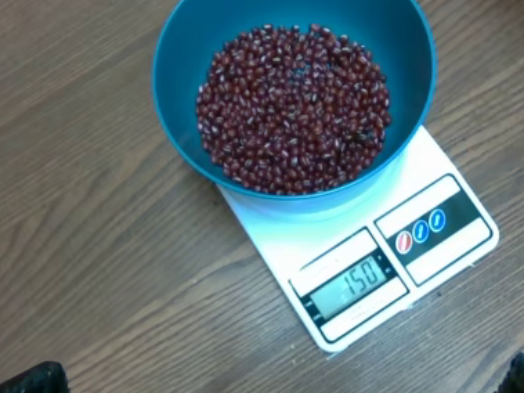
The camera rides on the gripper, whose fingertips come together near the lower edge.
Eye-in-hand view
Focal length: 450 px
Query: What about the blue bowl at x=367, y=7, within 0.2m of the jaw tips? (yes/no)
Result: No.
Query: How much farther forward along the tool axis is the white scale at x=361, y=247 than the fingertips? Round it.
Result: Something like 8in.
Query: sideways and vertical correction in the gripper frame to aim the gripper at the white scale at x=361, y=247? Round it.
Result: It's 2in to the right and 3in down.
